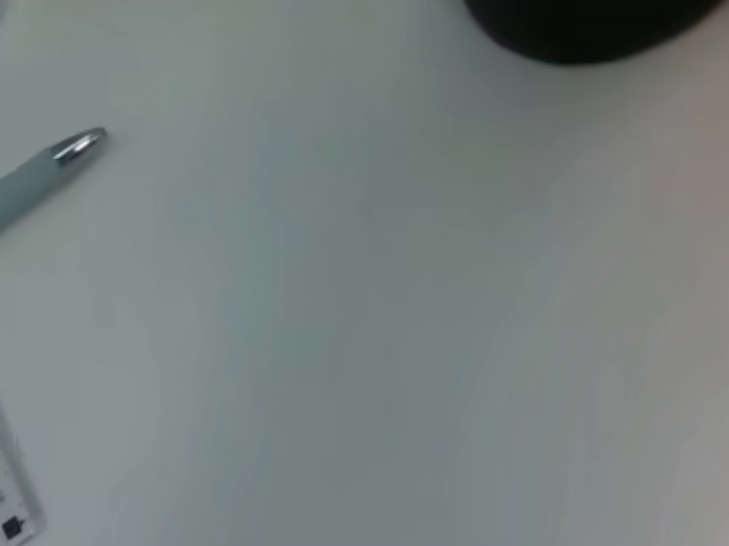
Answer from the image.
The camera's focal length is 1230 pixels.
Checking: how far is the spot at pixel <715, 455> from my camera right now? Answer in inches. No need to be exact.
About 11 inches.
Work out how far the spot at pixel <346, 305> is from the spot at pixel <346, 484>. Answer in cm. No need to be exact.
About 5 centimetres.
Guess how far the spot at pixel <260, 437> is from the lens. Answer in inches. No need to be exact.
About 13 inches.
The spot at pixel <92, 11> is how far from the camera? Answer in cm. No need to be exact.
About 39 centimetres.
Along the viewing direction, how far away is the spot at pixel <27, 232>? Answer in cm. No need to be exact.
About 37 centimetres.
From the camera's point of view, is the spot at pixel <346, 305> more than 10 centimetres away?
Yes.
